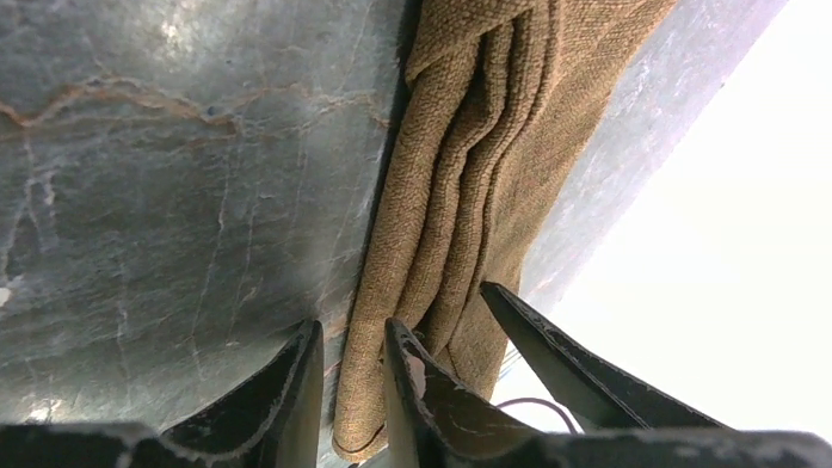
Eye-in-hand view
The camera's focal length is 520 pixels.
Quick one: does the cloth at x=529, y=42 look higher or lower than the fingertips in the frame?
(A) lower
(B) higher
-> (B)
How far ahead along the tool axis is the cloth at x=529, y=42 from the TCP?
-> 0.009 m
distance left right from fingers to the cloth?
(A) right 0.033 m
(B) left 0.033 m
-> (A)
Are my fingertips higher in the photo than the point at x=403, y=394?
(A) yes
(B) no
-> (A)
